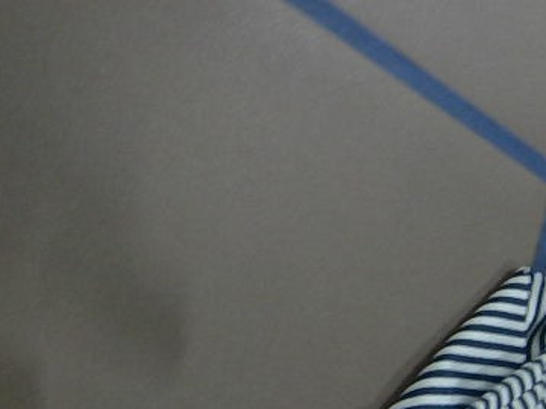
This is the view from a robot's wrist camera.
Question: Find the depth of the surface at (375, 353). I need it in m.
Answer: 0.266 m

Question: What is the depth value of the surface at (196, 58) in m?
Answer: 0.233 m

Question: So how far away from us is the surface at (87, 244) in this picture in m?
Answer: 0.210 m

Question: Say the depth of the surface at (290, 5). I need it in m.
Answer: 0.255 m

